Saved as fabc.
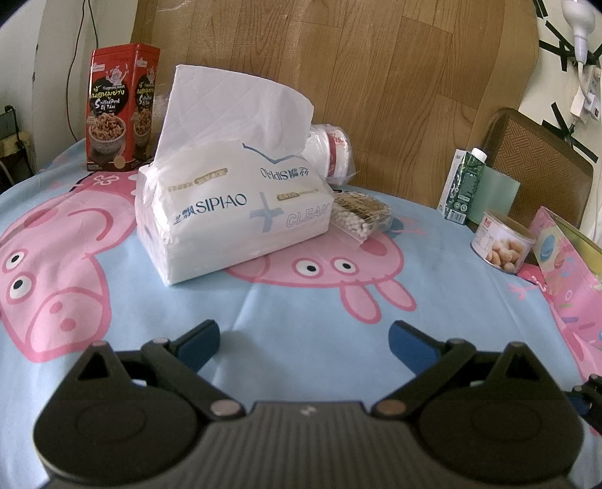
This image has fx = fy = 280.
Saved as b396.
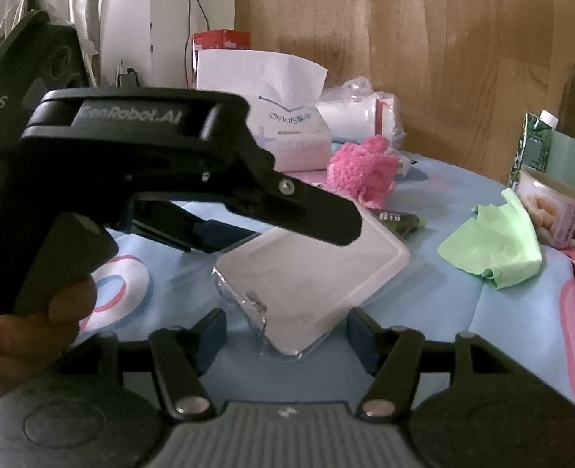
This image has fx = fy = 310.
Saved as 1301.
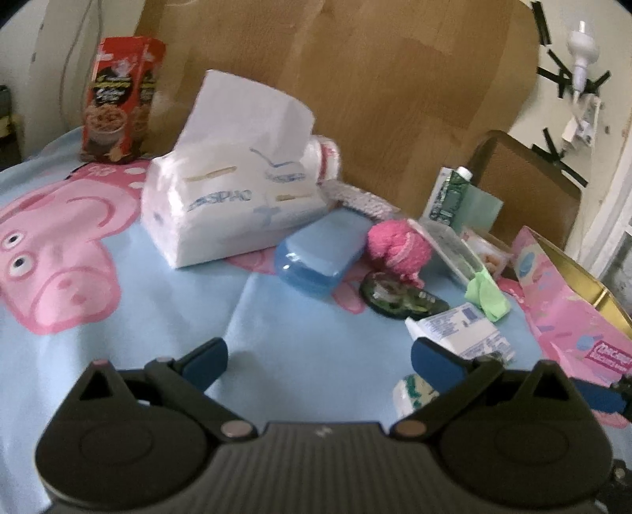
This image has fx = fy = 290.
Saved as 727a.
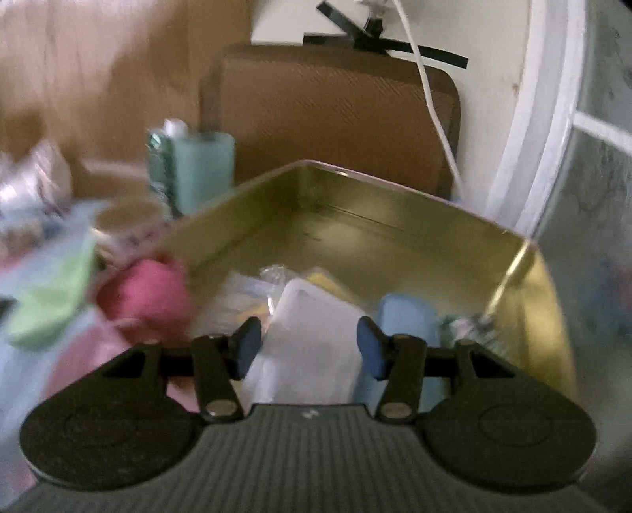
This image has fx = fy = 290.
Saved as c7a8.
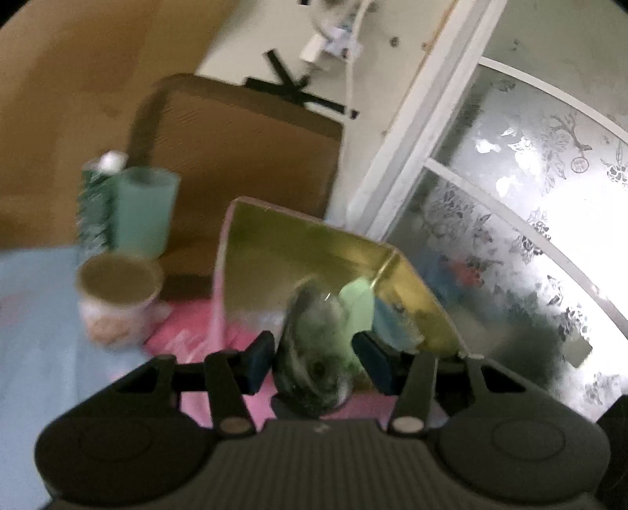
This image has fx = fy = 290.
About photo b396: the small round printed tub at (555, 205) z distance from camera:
21.7cm
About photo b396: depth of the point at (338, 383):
13.0cm
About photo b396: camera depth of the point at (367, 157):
25.4cm
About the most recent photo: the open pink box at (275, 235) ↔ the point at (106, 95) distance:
33.0cm
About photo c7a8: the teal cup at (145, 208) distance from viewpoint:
29.5cm
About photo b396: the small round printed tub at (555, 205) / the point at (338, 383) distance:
26.4cm
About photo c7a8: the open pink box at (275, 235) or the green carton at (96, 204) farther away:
The open pink box
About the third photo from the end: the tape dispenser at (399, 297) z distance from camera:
23.7cm
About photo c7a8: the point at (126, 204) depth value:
28.1cm
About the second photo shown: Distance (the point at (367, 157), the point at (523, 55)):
36.1cm
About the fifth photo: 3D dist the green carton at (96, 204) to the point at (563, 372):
76.0cm
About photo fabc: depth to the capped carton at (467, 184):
39.3cm
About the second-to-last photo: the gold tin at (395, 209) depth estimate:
33.8cm
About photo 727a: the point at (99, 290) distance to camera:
15.0cm
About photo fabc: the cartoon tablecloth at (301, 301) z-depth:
18.9cm
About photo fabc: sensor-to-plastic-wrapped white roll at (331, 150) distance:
35.5cm
